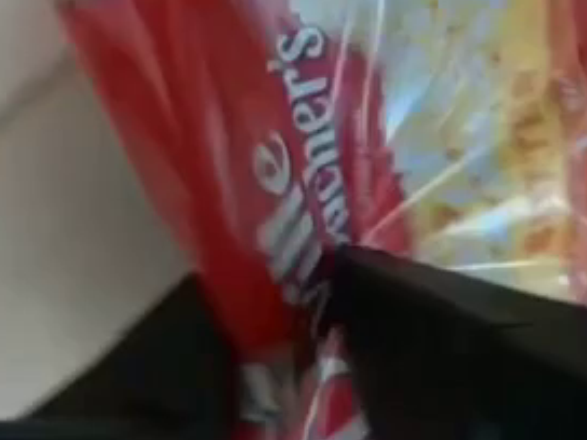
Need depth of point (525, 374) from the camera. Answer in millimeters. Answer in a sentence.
From where the picture was taken, point (525, 374) is about 64mm away.
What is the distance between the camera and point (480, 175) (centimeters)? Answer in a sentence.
Relative to the camera, point (480, 175) sits at a depth of 12.3cm.
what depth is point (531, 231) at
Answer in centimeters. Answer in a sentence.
Point (531, 231) sits 12.9cm from the camera.
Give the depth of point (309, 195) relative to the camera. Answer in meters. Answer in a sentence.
Seen from the camera, point (309, 195) lies at a depth of 0.097m.
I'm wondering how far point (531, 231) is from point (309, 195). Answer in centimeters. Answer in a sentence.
Point (531, 231) lies at a distance from point (309, 195) of about 5.2cm.
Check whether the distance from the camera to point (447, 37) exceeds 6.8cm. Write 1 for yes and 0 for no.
1
